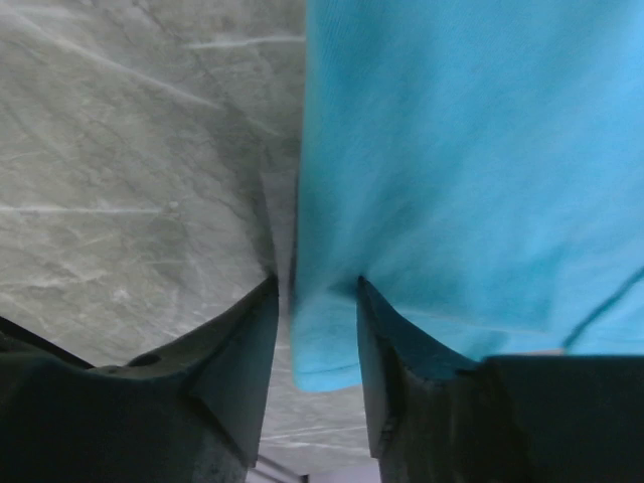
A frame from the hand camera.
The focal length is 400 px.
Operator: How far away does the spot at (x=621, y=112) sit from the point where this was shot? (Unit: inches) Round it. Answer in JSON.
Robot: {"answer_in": 4}
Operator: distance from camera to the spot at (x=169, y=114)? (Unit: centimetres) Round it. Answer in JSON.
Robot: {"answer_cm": 9}
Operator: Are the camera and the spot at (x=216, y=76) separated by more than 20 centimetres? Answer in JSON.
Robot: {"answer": false}
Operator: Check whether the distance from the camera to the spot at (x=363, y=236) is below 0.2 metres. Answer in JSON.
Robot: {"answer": true}
